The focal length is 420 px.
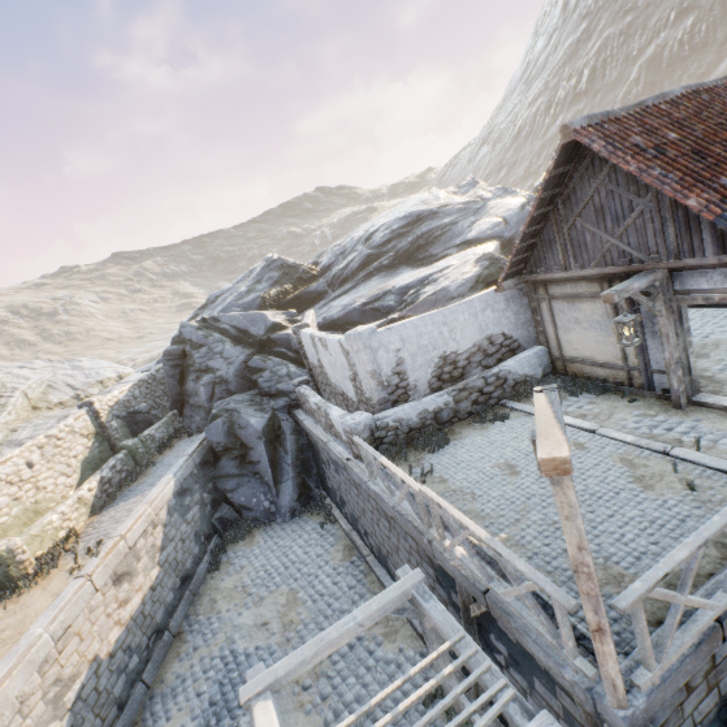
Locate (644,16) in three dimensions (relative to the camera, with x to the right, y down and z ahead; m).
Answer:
(52.62, -65.20, 76.60)

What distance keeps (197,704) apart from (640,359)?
12.8m

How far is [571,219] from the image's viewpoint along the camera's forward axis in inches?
353

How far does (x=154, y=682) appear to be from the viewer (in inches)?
429

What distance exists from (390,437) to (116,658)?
852 centimetres

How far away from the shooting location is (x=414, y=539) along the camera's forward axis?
884 centimetres

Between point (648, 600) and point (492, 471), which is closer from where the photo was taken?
point (648, 600)

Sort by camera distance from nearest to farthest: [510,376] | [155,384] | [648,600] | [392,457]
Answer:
[648,600]
[392,457]
[510,376]
[155,384]

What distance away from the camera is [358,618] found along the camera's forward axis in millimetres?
6747

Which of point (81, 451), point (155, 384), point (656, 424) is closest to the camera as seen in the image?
point (656, 424)

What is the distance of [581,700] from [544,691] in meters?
1.24

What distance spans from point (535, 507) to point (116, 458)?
14827 mm

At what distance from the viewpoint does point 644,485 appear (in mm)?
7071

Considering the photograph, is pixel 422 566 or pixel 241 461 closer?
pixel 422 566

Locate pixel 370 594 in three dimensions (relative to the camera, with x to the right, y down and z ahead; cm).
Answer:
(16, 609, 1119)

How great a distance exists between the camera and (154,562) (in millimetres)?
12401

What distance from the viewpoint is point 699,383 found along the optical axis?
867 cm

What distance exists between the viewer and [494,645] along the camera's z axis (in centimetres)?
678

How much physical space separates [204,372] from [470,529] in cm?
1514

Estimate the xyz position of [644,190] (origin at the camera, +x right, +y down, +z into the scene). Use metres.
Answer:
(5.09, -3.15, 7.51)

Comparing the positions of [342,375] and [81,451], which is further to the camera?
[81,451]

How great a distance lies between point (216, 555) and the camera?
48.7 ft

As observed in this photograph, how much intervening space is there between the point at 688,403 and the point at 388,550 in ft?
24.5
